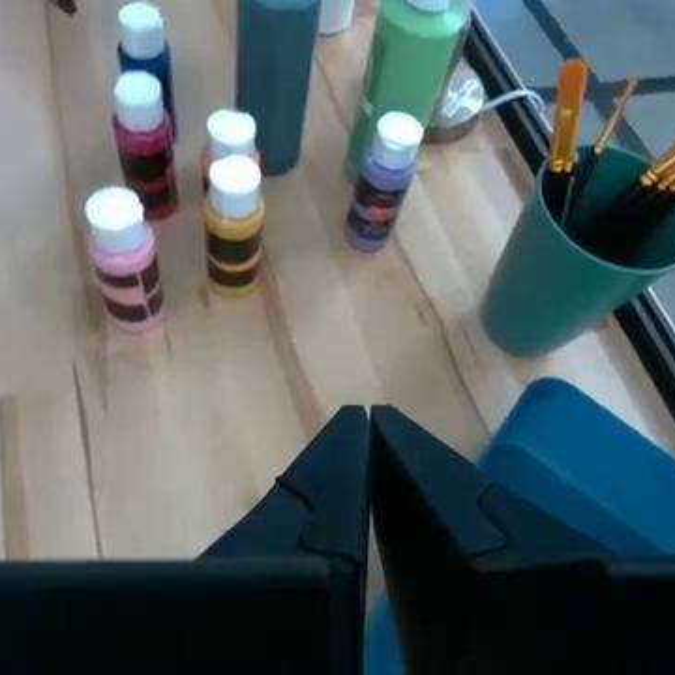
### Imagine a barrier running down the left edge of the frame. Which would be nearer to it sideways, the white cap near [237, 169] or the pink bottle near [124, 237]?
the pink bottle

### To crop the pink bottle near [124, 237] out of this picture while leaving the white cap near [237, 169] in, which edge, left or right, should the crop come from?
left

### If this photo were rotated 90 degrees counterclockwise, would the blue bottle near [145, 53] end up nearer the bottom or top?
bottom

